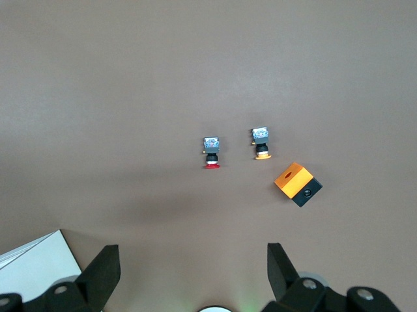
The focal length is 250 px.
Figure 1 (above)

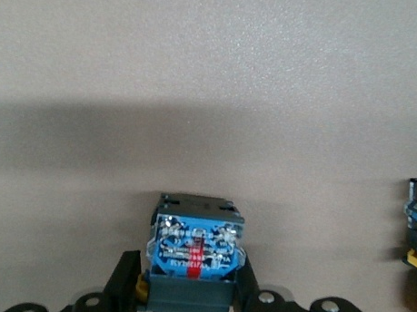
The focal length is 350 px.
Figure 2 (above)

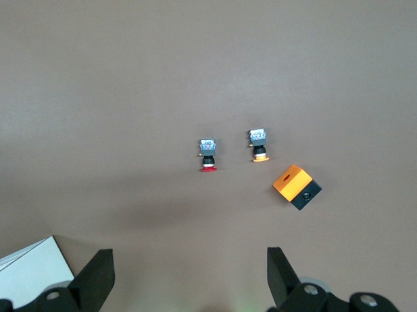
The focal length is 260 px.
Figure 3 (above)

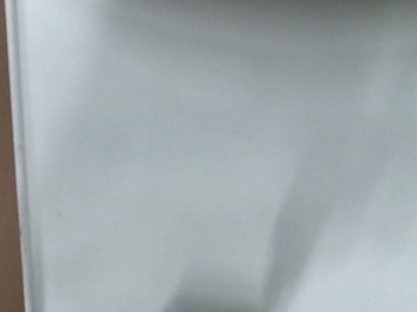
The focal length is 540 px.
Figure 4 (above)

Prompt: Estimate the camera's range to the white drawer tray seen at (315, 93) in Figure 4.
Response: 17.2 centimeters

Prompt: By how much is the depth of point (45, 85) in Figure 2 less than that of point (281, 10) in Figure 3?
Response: 44.7 centimeters

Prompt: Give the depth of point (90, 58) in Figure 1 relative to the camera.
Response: 60.9 centimeters

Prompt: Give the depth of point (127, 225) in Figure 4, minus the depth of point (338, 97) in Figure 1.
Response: -44.1 centimeters

